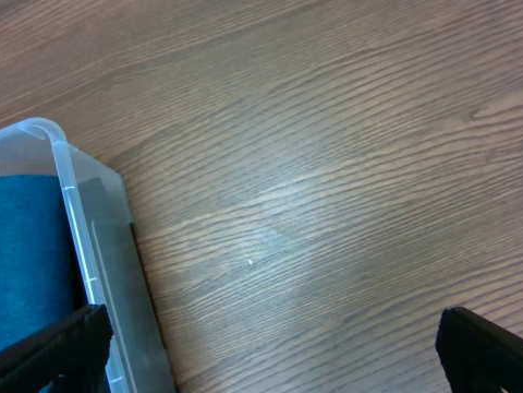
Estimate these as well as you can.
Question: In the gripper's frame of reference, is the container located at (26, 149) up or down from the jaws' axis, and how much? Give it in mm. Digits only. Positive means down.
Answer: 33

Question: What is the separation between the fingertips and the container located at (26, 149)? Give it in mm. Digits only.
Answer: 366

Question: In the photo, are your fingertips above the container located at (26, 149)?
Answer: no

